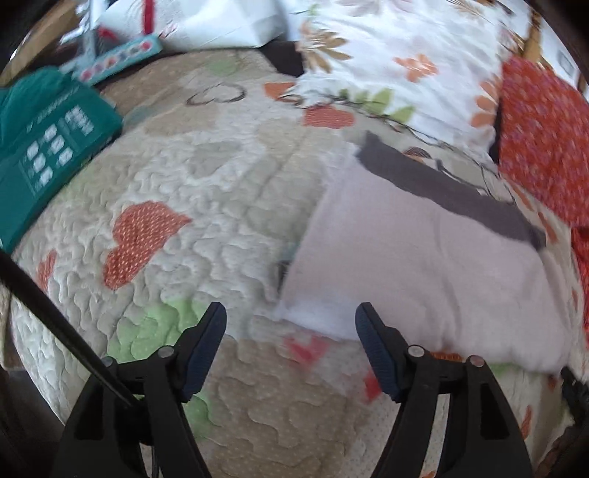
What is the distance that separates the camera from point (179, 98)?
1.030 ft

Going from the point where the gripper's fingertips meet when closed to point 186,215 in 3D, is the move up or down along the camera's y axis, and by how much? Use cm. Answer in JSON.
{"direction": "up", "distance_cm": 6.1}

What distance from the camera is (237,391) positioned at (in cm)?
11.4

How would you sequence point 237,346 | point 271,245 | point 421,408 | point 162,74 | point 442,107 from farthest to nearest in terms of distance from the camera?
point 162,74, point 442,107, point 271,245, point 237,346, point 421,408

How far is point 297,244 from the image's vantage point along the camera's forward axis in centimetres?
18.6

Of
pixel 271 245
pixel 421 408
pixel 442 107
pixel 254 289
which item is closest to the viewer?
pixel 421 408

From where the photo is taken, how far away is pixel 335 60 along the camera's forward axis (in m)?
0.29

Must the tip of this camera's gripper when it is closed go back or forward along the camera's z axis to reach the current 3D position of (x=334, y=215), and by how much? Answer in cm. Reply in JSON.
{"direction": "forward", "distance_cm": 5.5}

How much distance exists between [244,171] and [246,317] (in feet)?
0.48

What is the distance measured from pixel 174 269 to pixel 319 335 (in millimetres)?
115

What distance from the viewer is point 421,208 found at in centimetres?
21.5

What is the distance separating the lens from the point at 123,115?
0.26m

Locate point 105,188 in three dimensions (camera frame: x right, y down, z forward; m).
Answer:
(-0.211, -0.065, 0.186)

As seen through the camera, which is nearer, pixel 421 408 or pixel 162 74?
pixel 421 408

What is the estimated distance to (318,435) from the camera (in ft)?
0.34

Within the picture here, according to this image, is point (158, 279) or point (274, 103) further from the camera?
point (274, 103)

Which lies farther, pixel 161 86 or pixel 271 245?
pixel 161 86

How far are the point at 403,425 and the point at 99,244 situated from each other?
0.791 feet

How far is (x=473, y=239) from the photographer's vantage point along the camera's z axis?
0.663ft

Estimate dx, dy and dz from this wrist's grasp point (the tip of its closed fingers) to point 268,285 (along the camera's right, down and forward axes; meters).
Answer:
(-0.016, -0.006, 0.031)

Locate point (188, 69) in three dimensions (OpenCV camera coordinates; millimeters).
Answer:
(-228, -390, 347)

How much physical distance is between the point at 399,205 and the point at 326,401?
189mm

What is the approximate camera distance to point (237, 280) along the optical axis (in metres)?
0.16

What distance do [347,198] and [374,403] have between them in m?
0.17

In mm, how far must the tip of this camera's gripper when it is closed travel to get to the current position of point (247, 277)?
46

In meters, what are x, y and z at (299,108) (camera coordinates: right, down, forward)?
(0.013, -0.219, 0.313)

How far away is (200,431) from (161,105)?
1.489 feet
